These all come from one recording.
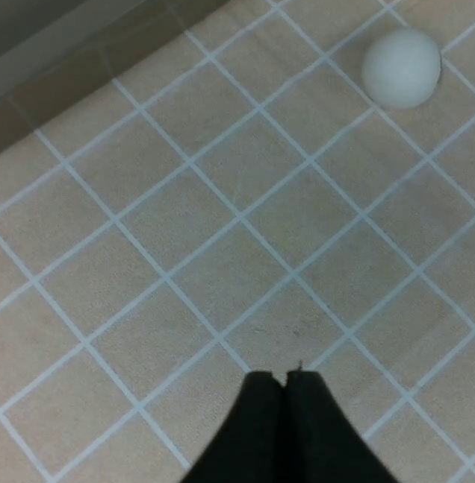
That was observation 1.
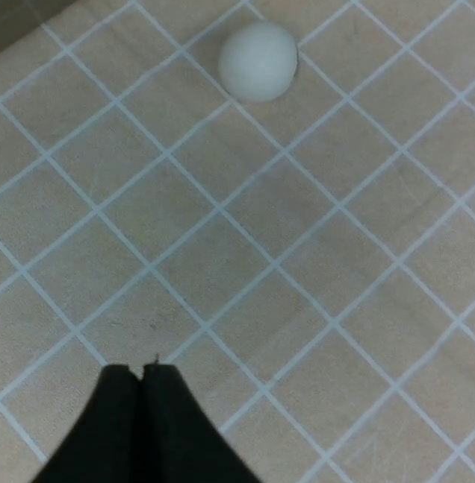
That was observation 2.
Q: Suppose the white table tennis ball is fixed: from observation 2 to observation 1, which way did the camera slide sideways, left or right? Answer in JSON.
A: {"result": "left"}
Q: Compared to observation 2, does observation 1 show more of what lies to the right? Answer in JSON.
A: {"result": "no"}
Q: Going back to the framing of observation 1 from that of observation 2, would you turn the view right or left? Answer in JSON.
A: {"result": "left"}
